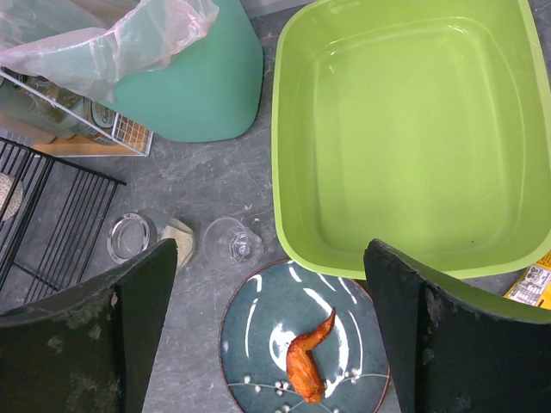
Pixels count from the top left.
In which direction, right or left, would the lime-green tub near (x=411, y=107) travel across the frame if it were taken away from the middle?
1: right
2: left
1: right
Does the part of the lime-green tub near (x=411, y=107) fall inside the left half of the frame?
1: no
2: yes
1: no
